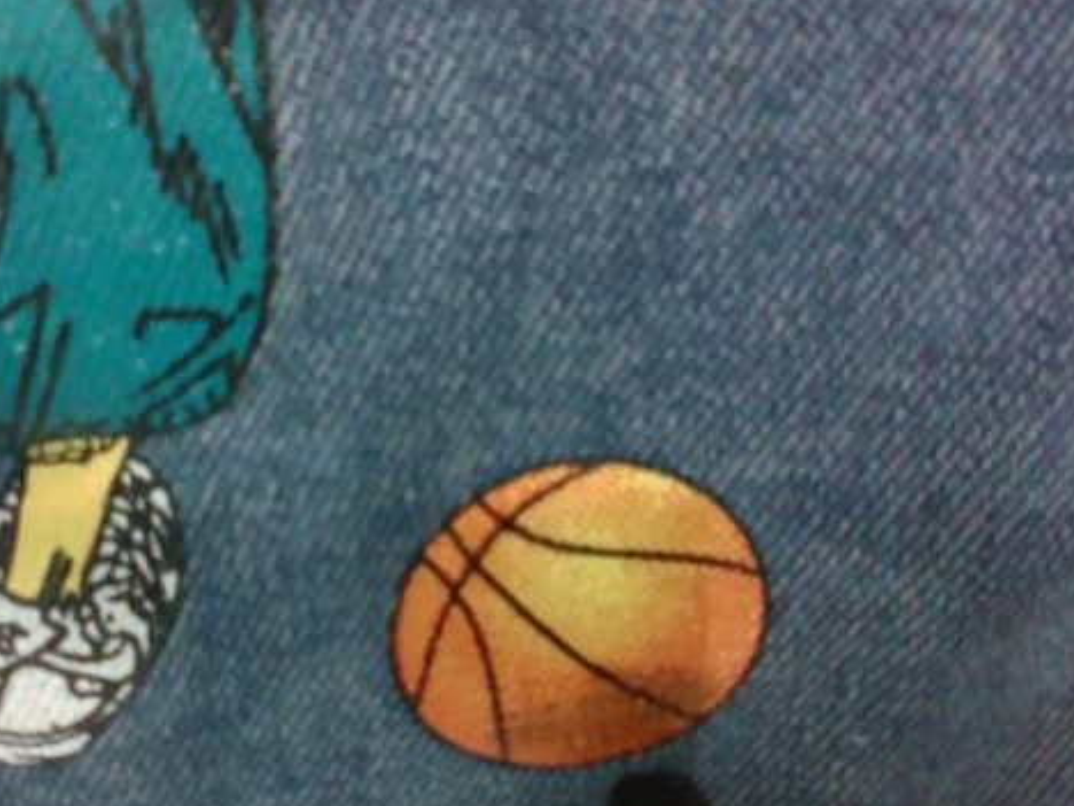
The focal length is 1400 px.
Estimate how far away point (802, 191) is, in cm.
10.1
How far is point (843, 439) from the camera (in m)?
0.108
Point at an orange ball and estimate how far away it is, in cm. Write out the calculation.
Position in the image: (579, 621)
Endpoints: (398, 615), (765, 615)
Apparent span = 765 - 398 = 367 px
Actual span ~ 3.0 cm
Depth = focal length * actual span / apparent span = 1400 * 3.0 / 367 = 11.4 cm
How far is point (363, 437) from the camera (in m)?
0.107
